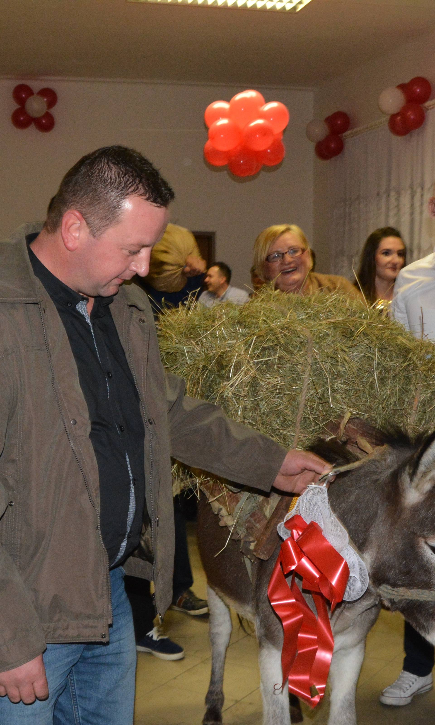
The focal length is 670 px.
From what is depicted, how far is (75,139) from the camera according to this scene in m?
9.42

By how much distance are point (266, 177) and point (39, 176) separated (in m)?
3.31

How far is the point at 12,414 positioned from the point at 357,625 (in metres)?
1.35

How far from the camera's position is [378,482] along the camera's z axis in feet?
5.92

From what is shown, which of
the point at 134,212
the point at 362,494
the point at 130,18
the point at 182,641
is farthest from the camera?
the point at 130,18

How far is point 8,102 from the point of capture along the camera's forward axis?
922 centimetres

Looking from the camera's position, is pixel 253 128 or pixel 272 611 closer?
pixel 272 611

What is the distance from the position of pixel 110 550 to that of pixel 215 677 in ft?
5.15

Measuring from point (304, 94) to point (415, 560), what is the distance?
9660 mm

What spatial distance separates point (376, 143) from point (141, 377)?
25.7ft

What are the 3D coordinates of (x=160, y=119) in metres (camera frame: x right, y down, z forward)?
(-0.83, -3.50, 9.70)

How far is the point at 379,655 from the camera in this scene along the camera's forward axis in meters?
3.56

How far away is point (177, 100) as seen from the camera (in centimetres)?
977

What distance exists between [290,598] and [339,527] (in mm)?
295

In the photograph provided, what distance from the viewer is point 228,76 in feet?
31.0

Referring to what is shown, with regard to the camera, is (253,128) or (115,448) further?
(253,128)

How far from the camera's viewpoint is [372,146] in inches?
345

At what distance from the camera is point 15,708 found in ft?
4.83

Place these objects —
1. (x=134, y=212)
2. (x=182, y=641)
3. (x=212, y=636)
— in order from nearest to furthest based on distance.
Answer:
(x=134, y=212)
(x=212, y=636)
(x=182, y=641)

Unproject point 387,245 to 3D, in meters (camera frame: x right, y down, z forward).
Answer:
(1.05, -0.72, 4.14)

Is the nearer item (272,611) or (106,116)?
(272,611)

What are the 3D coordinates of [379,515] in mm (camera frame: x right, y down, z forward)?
(424, 400, 1757)

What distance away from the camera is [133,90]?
9578 millimetres
